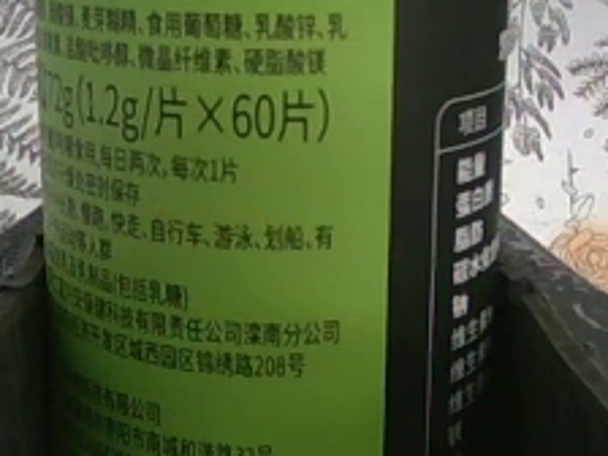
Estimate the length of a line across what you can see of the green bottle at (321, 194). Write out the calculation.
Physical size ≈ 4.4 cm
Endpoints: (44, 194), (498, 194)
Size in the image = 498 - 44 = 454 px
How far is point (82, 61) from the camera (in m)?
0.097
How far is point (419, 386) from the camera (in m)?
0.099
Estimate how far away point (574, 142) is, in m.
0.368
